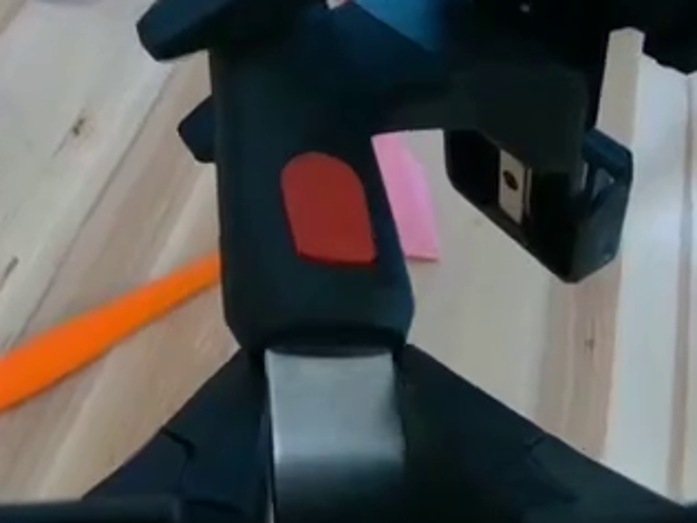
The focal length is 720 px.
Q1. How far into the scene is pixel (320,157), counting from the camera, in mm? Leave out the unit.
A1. 113

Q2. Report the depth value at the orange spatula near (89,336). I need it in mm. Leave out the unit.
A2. 264

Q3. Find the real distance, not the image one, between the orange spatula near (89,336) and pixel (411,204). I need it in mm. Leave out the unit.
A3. 170

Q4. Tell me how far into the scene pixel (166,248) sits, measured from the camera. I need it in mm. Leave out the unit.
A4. 300

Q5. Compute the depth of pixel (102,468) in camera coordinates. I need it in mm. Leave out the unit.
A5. 251

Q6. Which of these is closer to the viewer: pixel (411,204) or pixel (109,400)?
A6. pixel (109,400)

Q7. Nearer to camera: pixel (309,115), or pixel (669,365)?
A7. pixel (309,115)

